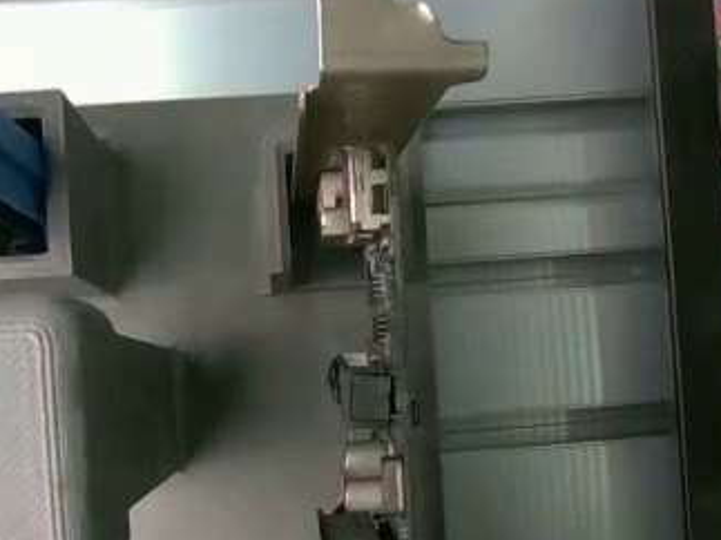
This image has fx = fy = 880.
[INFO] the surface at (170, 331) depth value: 22 cm.
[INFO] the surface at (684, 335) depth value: 21 cm.
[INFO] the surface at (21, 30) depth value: 23 cm.
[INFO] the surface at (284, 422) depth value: 21 cm.
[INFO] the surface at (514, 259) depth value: 23 cm.
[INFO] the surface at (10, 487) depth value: 7 cm.
